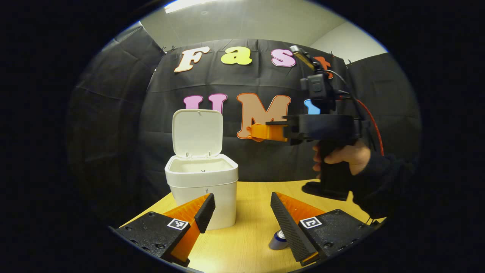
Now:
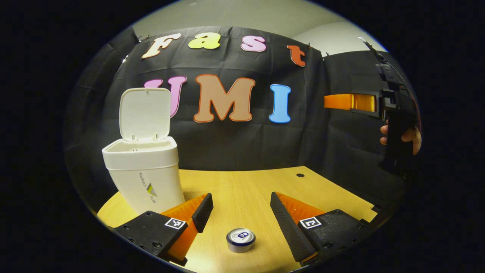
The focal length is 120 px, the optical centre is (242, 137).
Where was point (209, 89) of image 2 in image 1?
[250, 107]
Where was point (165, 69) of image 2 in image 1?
[203, 85]
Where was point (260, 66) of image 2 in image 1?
[293, 82]
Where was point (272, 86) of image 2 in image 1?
[305, 102]
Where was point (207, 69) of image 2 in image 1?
[245, 86]
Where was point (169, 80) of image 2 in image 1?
[210, 97]
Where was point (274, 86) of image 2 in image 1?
[307, 101]
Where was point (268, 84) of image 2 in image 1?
[302, 100]
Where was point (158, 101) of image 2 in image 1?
[211, 122]
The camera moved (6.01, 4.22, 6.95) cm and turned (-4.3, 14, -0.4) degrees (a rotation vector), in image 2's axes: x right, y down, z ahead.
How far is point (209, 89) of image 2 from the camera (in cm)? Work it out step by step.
Match in image 1: (250, 107)
Lens distortion: too large to triangulate
Estimated depth ≈ 56.1 cm
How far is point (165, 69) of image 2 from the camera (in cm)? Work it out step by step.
Match in image 1: (203, 85)
Lens distortion: too large to triangulate
Estimated depth ≈ 49.9 cm
